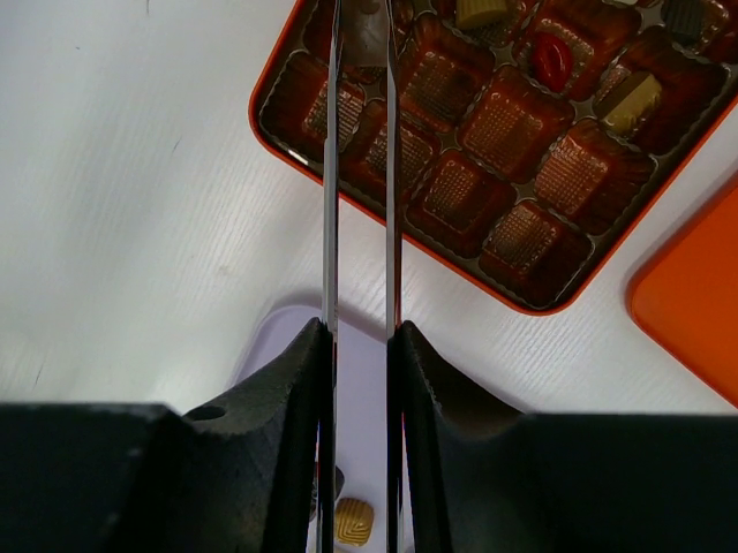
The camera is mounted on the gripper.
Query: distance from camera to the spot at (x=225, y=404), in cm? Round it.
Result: Roughly 8 cm.
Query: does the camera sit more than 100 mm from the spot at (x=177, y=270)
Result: Yes.
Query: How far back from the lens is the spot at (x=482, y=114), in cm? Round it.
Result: Roughly 24 cm.
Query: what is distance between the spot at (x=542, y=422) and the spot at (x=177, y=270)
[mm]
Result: Roughly 309 mm.
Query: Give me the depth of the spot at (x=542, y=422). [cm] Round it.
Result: Roughly 3 cm.
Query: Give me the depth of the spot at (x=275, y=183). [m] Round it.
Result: Roughly 0.28 m.
